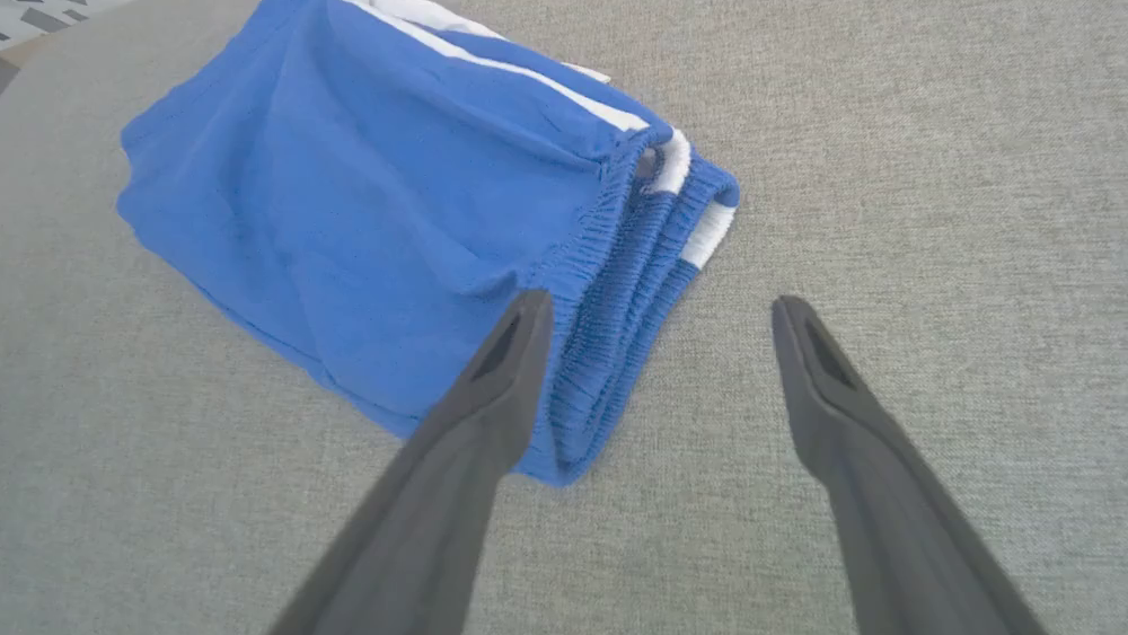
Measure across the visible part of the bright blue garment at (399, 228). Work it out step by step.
Real span ≈ 14.4 cm
Edge pixels: (311, 373), (512, 43)
Apparent span = √((512 - 311)² + (373 - 43)²) = 386 px
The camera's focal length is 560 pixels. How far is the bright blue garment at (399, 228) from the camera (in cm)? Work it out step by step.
Distance from the camera = focal length × real span / apparent span = 560 × 14.4 / 386 = 20.9 cm
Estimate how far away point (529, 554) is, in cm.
17.1
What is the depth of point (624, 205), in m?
0.166
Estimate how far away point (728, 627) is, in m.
0.151
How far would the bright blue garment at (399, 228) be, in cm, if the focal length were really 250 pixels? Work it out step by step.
Distance from the camera = focal length × real span / apparent span = 250 × 14.4 / 386 = 9.3 cm
